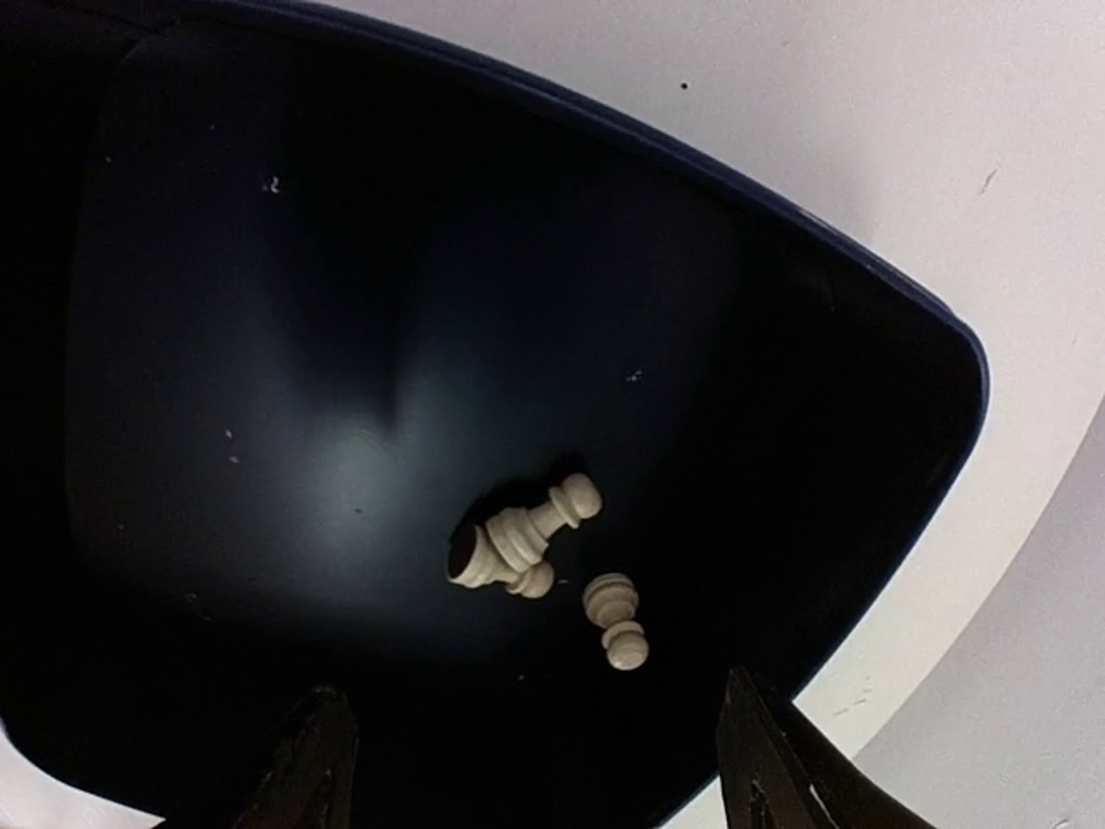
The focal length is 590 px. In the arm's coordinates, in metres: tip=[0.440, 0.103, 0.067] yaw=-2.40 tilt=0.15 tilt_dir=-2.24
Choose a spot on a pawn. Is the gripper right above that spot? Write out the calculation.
Pawn: pixel (613, 619)
Spot straight below the gripper: (502, 541)
Gap right in the image ≈ 0.030 m
Gap up in the image ≈ -0.031 m
Image right, in the arm's axes = (cos(yaw), sin(yaw)) = (cos(-2.40), sin(-2.40)) = (-0.737, -0.675)
Image up, in the arm's axes = (-sin(yaw), cos(yaw)) = (0.675, -0.737)
Move = gap right · image right + gap up · image up = 0.030 · (-0.737, -0.675) + (-0.031) · (0.675, -0.737) = (-0.043, 0.003) m
Goal = tip + move = (0.440, 0.103) + (-0.043, 0.003) = (0.397, 0.106) m
Distance to move = √((-0.043)² + 0.003²) = 0.043 m
Lined up (within 0.02 m)? 0.043 ≥ 0.02, so no
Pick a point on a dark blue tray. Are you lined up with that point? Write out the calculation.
Dark blue tray: pixel (258, 344)
Spot straight below the gripper: (502, 541)
Gap right in the image ≈ -0.052 m
Gap up in the image ≈ 0.050 m
Image right, in the arm's axes = (cos(yaw), sin(yaw)) = (cos(-2.40), sin(-2.40)) = (-0.737, -0.675)
Image up, in the arm's axes = (-sin(yaw), cos(yaw)) = (0.675, -0.737)
Move = gap right · image right + gap up · image up = -0.052 · (-0.737, -0.675) + 0.050 · (0.675, -0.737) = (0.072, -0.002) m
Goal = tip + move = (0.440, 0.103) + (0.072, -0.002) = (0.512, 0.101) m
Distance to move = √(0.072² + (-0.002)²) = 0.072 m
Lined up (within 0.02 m)? 0.072 ≥ 0.02, so no
